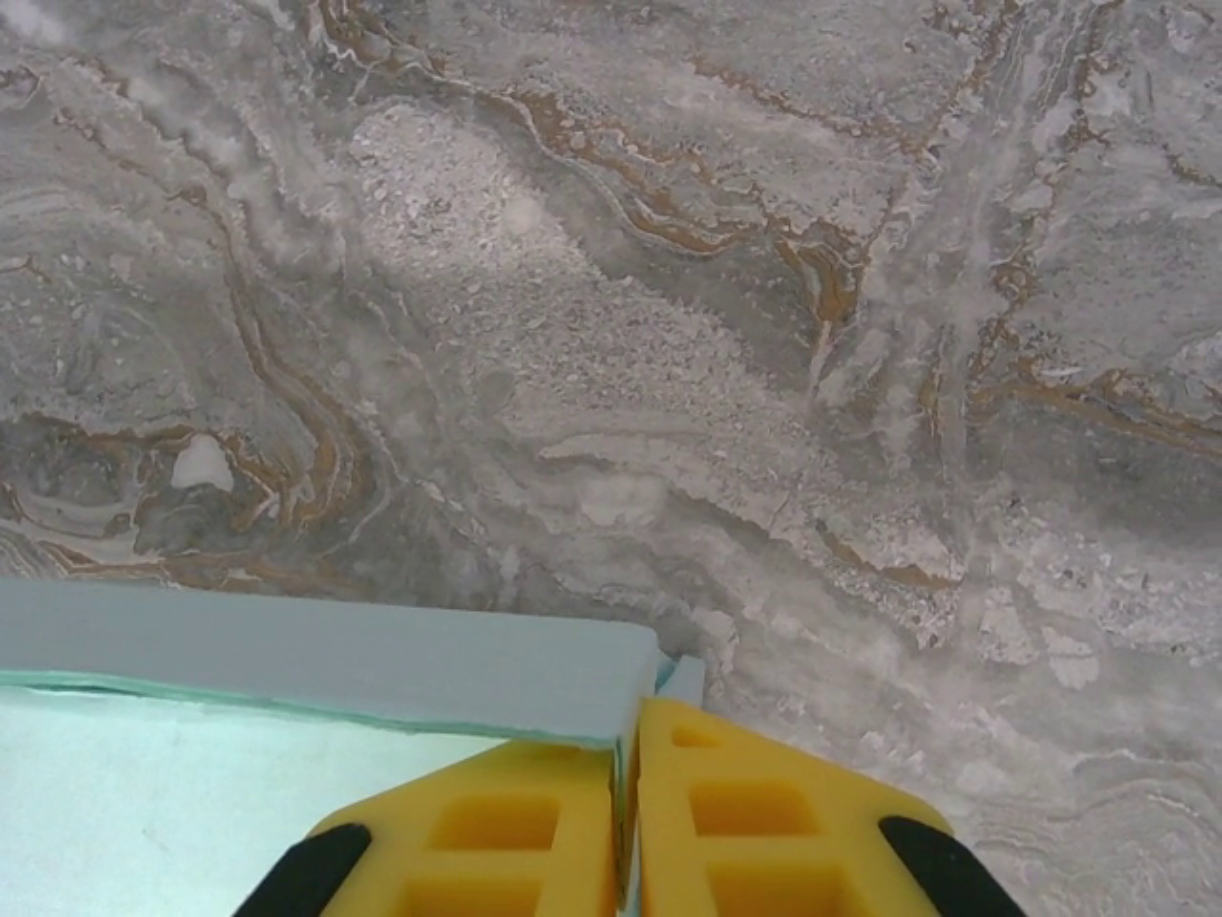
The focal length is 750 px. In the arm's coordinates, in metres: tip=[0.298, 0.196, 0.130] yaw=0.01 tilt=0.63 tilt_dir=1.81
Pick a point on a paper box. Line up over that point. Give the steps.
Paper box: at (172, 801)
Where the gripper would land: (689, 656)
Offset right in the picture ≈ -0.067 m
Offset up in the picture ≈ -0.010 m
Picture right, in the arm's axes = (cos(yaw), sin(yaw)) = (cos(0.01), sin(0.01)) = (1.000, 0.010)
Picture up, in the arm's axes = (-sin(yaw), cos(yaw)) = (-0.010, 1.000)
Move = offset right × picture right + offset up × picture up = -0.067 × (1.000, 0.010) + (-0.010) × (-0.010, 1.000) = (-0.067, -0.011) m
Goal = tip + move = (0.298, 0.196) + (-0.067, -0.011) = (0.231, 0.185) m
Distance to move = √((-0.067)² + (-0.011)²) = 0.068 m
Lined up before the move (within 0.02 m)? 0.068 ≥ 0.02, so no
